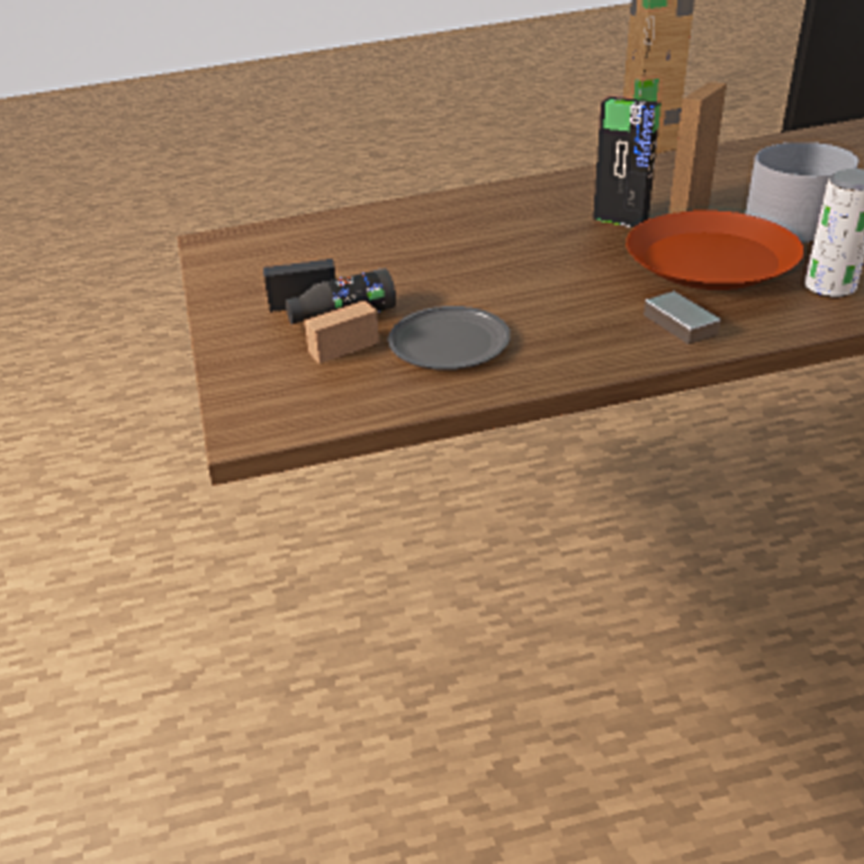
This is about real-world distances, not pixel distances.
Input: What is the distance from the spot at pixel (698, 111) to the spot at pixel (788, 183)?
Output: 6 in
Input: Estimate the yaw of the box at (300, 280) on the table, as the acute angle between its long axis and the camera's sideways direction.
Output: 10°
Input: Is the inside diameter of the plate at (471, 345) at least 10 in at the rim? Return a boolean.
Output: false
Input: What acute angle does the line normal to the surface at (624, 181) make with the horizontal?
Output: 0°
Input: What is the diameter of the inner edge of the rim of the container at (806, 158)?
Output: 5 in
